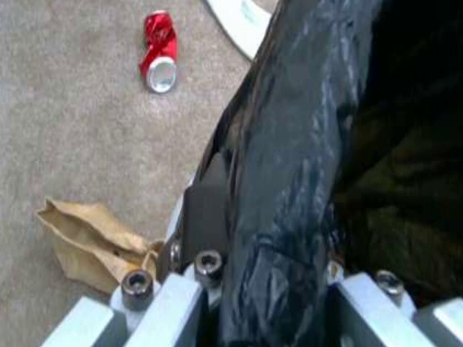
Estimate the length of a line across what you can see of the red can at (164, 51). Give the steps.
True size ≈ 5.5 cm
Edges: (145, 51), (177, 52)
Size in the image = √((177 − 145)² + (52 − 51)²) = 32 px
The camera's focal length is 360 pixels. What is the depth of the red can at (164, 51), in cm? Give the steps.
Depth = focal length × true size / size in the image = 360 × 5.5 / 32 = 61.9 cm
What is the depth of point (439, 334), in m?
0.08
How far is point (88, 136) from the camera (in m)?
0.57
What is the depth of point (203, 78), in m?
0.65
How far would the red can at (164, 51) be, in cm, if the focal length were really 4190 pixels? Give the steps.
Depth = focal length × true size / size in the image = 4190 × 5.5 / 32 = 720.2 cm
